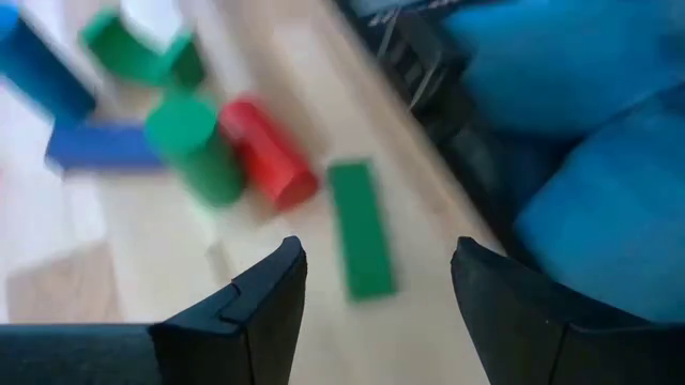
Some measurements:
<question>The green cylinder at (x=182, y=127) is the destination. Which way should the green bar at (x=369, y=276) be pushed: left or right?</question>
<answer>left</answer>
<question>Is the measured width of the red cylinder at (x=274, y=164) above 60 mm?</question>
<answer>no</answer>
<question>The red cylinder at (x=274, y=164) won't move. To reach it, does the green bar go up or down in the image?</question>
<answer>up</answer>
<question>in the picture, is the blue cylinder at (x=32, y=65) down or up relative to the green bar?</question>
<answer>up</answer>
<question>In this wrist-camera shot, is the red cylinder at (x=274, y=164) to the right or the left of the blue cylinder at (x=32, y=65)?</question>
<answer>right</answer>
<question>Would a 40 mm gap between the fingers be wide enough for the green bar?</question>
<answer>yes</answer>
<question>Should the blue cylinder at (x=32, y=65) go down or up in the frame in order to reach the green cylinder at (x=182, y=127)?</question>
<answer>down</answer>
